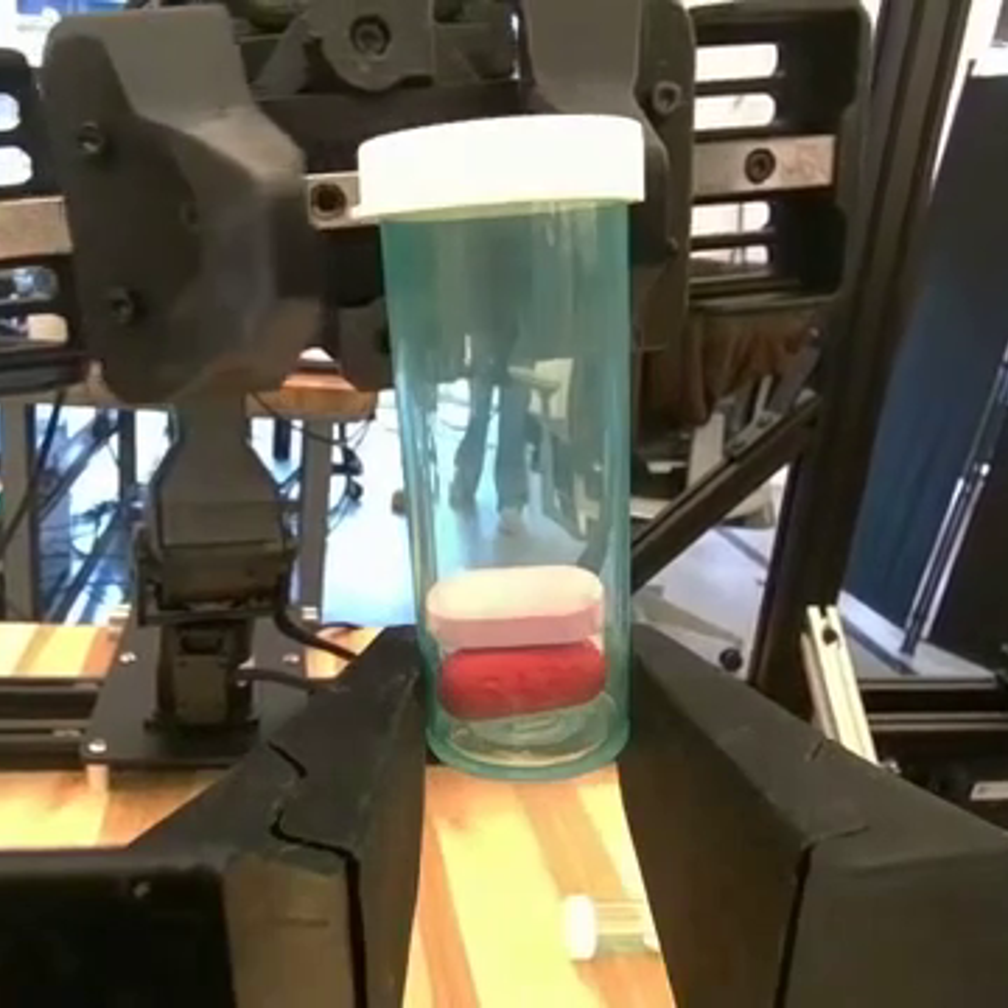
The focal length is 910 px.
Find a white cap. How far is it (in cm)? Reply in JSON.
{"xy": [522, 158], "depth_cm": 7.9}
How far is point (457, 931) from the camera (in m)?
0.420
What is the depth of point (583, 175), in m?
0.080
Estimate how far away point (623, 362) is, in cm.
9.1
